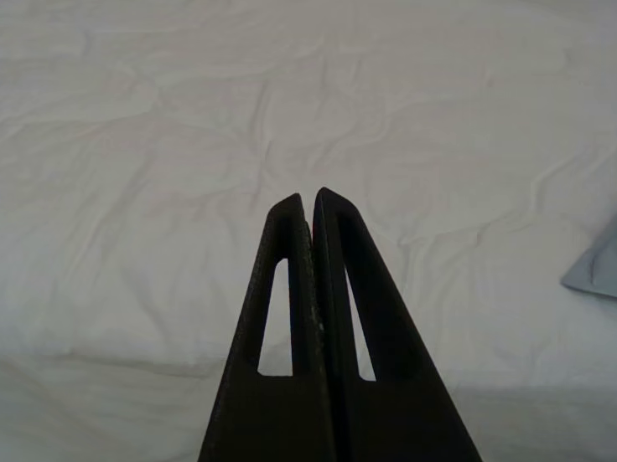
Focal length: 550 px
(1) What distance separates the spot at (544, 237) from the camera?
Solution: The spot at (544, 237) sits about 55.8 cm away.
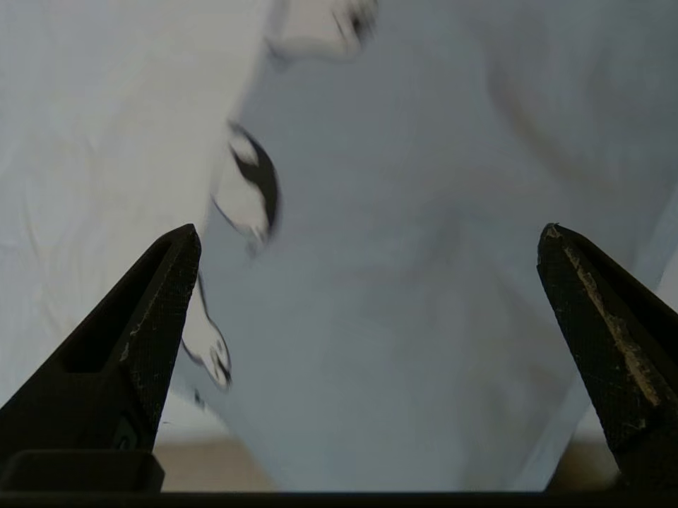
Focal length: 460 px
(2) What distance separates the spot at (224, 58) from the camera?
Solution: The spot at (224, 58) sits about 52.0 cm away.
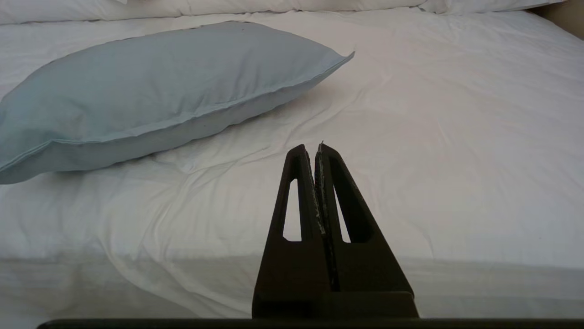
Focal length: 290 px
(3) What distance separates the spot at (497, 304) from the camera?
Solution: The spot at (497, 304) sits about 41.0 cm away.
